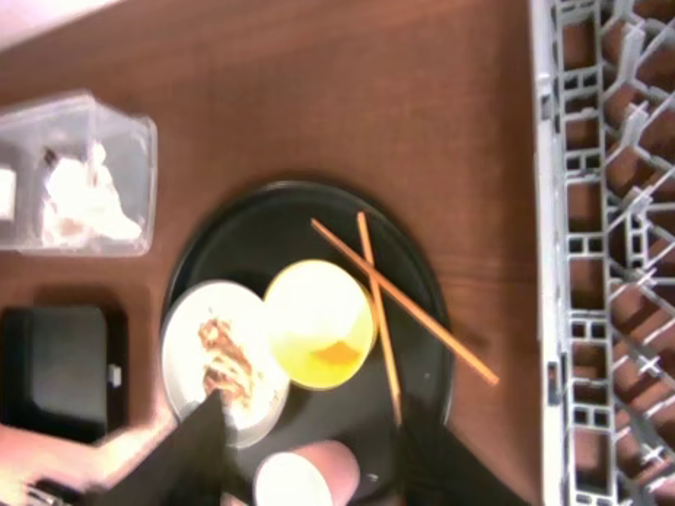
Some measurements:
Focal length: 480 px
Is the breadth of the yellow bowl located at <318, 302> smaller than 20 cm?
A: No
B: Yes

B

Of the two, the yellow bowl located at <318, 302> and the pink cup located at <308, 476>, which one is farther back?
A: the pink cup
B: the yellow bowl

B

